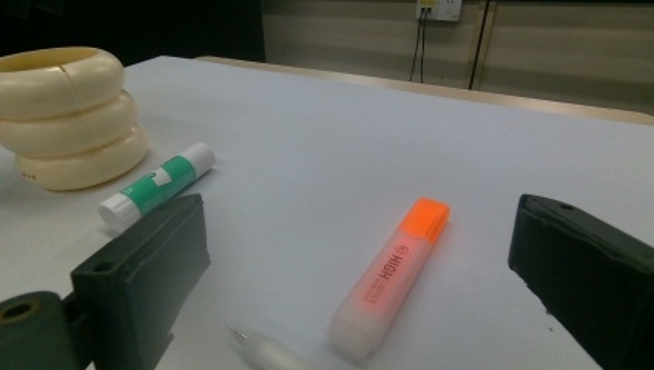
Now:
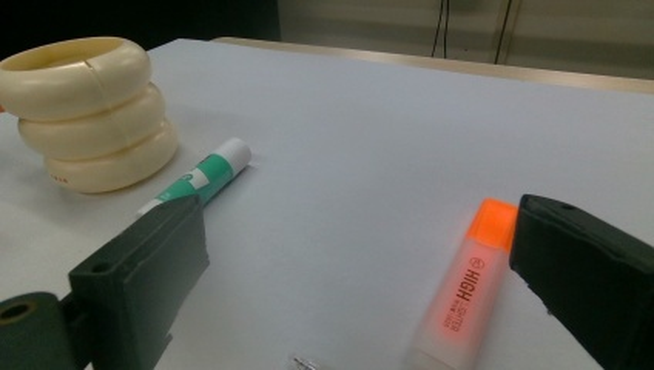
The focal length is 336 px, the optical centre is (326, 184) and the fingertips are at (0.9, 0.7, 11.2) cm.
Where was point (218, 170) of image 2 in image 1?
[181, 170]
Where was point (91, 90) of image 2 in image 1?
[64, 92]
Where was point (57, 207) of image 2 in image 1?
[24, 202]
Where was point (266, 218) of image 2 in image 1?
[222, 214]
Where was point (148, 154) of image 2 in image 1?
[117, 156]
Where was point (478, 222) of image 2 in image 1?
[410, 217]
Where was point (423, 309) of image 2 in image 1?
[352, 290]
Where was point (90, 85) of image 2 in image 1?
[63, 88]
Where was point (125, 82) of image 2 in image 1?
[98, 87]
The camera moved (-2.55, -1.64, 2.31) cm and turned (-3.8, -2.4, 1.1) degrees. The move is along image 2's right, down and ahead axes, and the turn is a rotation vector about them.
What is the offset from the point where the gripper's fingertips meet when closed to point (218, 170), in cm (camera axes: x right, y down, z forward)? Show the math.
Same point in image 1: (181, 170)
Lens distortion: small
Without the rotation = (181, 170) rotated by (3.8, 2.4, -1.1) degrees = (196, 151)
Disparity in x = 196 − 218 = -22 px
Pixels from centre = 196 − 326 = -130 px
Depth = (focal length × move right − pixels from centre × move ahead) / disparity = (336 × (-2.55) − (-130) × 2.31) / (-22) = (-856.8 − (-300.3)) / (-22) = -556.5 / (-22) = 25.3 cm
Right of the camera = (x − centre x) × depth / focal length = (218 − 326) × 25.3 / 336 = -8.1 cm
Down from the camera = (y − centre y) × depth / focal length = (170 − 184) × 25.3 / 336 = -1.1 cm
From the fingertips = (right, down, depth) − fingertips = (-8.1, -1.1, 25.3) − (0.9, 0.7, 11.2) = (-9.0, -1.8, 14.1) cm
Between the fingers? no
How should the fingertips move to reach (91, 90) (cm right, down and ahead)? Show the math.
Same point in image 1: (64, 92)
Lens distortion: small
Without the rotation = (64, 92) rotated by (3.8, 2.4, -1.1) degrees = (79, 76)
Disparity in y = 76 − 90 = -14 px
Pixels from centre = 76 − 184 = -108 px
Depth = (focal length × move down − pixels from centre × move ahead) / disparity = (336 × (-1.64) − (-108) × 2.31) / (-14) = (-551.04 − (-249.48)) / (-14) = -301.56 / (-14) = 21.5 cm
Right of the camera ≈ -15.2 cm
Down from the camera ≈ -6.1 cm
From the fingertips = (right, down, depth) − fingertips = (-15.2, -6.1, 21.5) − (0.9, 0.7, 11.2) = (-16.1, -6.8, 10.3) cm
Between the fingers? no
